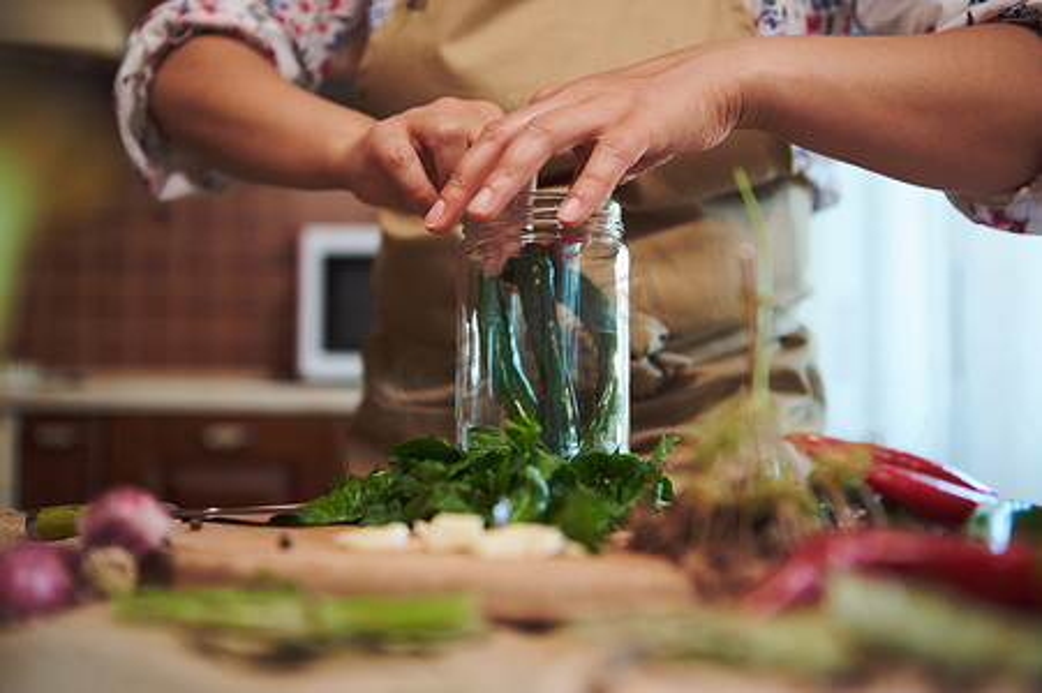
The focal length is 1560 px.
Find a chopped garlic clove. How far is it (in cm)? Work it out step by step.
Pixel: (523, 541)
Opposite edges: (479, 546), (567, 541)
Size in pixels = sqrt((567 - 479)**2 + (546 - 541)**2) = 88 px
True size ~ 3.7 cm
Distance from the camera = focal length * true size / size in pixels = 1560 * 3.7 / 88 = 65.6 cm
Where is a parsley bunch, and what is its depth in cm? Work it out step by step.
Pixel: (500, 486)
Opposite edges: (283, 518), (666, 481)
Size in pixels = sqrt((666 - 283)**2 + (518 - 481)**2) = 385 px
True size ~ 19.2 cm
Distance from the camera = focal length * true size / size in pixels = 1560 * 19.2 / 385 = 77.8 cm
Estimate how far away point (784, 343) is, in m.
1.086
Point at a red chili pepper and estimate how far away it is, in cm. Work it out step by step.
Pixel: (906, 479)
Opposite edges: (786, 435), (992, 502)
Size in pixels = sqrt((992 - 786)**2 + (502 - 435)**2) = 217 px
True size ~ 10.9 cm
Distance from the camera = focal length * true size / size in pixels = 1560 * 10.9 / 217 = 78.4 cm
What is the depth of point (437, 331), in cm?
106.0
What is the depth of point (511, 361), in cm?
86.7
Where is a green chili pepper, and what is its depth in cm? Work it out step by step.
Pixel: (546, 347)
Opposite edges: (530, 246), (567, 456)
Size in pixels = sqrt((567 - 530)**2 + (456 - 246)**2) = 213 px
True size ~ 11.7 cm
Distance from the camera = focal length * true size / size in pixels = 1560 * 11.7 / 213 = 85.7 cm
